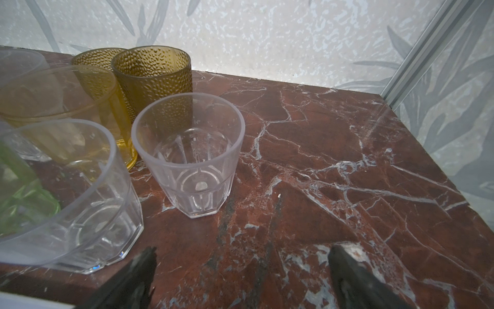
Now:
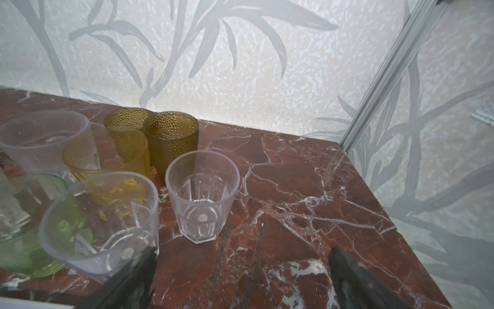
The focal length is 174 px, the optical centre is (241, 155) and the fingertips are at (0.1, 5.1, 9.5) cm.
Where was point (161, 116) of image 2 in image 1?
[142, 53]
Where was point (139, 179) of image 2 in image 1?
[97, 130]
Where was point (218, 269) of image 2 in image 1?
[219, 251]
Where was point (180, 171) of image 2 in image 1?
[162, 123]
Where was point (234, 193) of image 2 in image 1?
[239, 153]
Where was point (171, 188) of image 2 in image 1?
[139, 143]
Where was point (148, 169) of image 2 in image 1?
[125, 121]
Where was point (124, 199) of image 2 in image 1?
[89, 160]
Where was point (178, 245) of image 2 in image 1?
[169, 220]
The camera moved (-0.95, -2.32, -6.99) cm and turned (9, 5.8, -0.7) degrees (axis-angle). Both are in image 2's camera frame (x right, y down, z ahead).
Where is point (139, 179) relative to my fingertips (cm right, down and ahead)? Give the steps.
Same point in image 1: (97, 130)
Lens distortion: small
Without the rotation = (97, 130) rotated by (-9, -5.8, 0.7) degrees = (67, 154)
Shift in x = 67 - 139 = -72 px
Pixels from centre = 67 - 241 = -174 px
Depth = (focal length · move right - pixels from centre · move ahead) / shift = (174 · (-0.95) - (-174) · (-6.99)) / (-72) = (-165.3 - 1216.26) / (-72) = -1381.56 / (-72) = 19.2 cm
Right of the camera ≈ -11.2 cm
Down from the camera ≈ 2.5 cm
Offset = (right, down, depth) - fingertips = (-11.2, 2.5, 19.2) - (0.1, 5.1, 9.5) = (-11.3, -2.6, 9.7) cm
Is that point where the fingertips would close? no
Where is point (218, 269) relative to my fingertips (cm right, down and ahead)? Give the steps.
Same point in image 1: (219, 251)
Lens distortion: small, but non-square pixels can throw off triangulation
Depth ≈ 21.4 cm
Right of the camera ≈ -2.8 cm
Down from the camera ≈ 13.0 cm
Offset = (right, down, depth) - fingertips = (-2.8, 13.0, 21.4) - (0.1, 5.1, 9.5) = (-2.9, 7.9, 11.9) cm
Is that point where the fingertips would close? no
